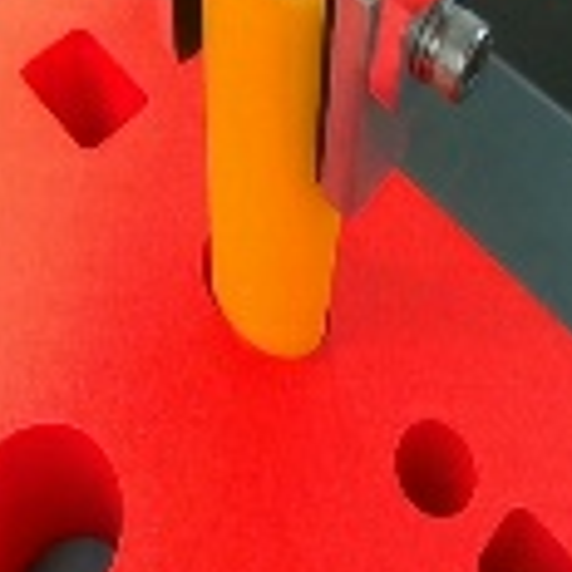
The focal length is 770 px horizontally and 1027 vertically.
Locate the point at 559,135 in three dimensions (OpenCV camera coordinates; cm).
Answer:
(10.1, -4.2, 29.1)

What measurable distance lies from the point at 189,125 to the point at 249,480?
8.2cm

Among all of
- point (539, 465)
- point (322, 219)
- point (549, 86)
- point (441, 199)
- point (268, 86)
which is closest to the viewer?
point (268, 86)

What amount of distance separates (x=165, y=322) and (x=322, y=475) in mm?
47

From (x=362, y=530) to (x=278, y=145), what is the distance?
0.07 metres

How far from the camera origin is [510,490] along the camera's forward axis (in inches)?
6.84

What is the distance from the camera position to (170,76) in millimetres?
224

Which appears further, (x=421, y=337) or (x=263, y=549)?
(x=421, y=337)

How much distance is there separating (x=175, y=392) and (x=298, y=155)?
0.06 m

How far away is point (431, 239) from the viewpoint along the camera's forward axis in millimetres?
204

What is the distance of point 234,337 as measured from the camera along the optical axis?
0.19 metres

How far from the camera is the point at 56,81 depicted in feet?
0.77

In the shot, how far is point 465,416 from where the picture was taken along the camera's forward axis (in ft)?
0.59

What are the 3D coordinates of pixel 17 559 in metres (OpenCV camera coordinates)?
(-0.069, 0.053, 0.195)

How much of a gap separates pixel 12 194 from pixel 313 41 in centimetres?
10.9

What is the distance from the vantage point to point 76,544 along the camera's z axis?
0.21 metres

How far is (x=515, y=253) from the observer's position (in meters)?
0.27

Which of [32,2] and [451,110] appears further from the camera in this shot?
[451,110]

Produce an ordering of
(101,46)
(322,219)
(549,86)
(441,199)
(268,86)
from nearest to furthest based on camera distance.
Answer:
(268,86)
(322,219)
(101,46)
(441,199)
(549,86)

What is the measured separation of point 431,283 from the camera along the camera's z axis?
7.77 inches

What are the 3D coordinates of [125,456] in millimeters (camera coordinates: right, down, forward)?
(-36, 28, 170)

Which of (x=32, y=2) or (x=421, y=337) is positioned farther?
(x=32, y=2)

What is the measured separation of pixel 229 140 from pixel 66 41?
11.0cm
